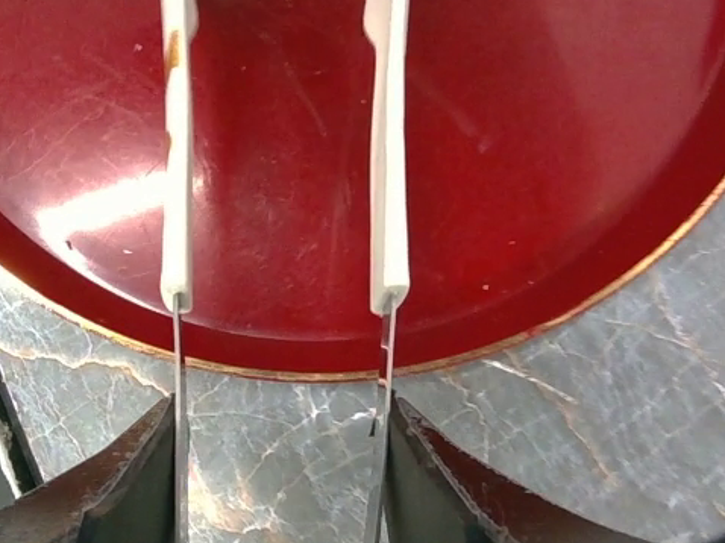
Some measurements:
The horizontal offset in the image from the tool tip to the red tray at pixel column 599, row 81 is 0.100 m right.
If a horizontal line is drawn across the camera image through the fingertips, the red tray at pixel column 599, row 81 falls above it.
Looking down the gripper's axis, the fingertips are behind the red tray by 0.113 m.
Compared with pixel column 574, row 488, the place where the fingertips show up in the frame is higher.
